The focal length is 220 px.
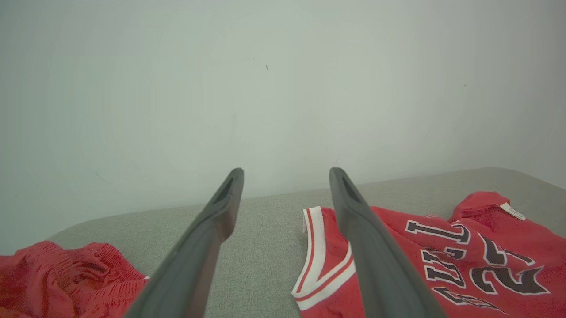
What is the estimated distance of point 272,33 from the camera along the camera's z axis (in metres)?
0.460

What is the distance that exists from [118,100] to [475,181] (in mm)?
827

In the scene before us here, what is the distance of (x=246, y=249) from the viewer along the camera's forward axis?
290 mm

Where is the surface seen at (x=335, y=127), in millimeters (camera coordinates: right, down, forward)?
(138, -111, 567)

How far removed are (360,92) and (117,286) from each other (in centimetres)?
59.0

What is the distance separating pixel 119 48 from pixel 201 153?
268 mm

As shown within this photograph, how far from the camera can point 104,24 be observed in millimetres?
392

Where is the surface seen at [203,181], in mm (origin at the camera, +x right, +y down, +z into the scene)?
(-208, 32, 545)

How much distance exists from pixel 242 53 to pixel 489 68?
0.704 meters

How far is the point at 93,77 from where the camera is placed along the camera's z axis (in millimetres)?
419

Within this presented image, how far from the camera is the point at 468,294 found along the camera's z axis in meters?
0.207

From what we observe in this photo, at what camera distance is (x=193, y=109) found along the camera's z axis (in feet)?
1.583

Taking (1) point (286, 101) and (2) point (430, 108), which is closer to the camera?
(1) point (286, 101)

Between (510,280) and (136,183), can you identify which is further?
(136,183)

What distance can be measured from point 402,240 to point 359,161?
410 millimetres

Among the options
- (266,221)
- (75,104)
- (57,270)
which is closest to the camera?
(57,270)

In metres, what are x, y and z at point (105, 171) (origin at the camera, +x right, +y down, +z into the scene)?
(-0.425, 0.004, 0.488)

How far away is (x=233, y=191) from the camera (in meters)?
0.092

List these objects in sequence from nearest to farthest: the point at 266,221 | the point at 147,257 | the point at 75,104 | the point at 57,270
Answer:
the point at 57,270, the point at 147,257, the point at 266,221, the point at 75,104

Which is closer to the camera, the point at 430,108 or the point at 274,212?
the point at 274,212

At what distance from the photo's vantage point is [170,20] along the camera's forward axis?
414 mm

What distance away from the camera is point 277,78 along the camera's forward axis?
19.47 inches
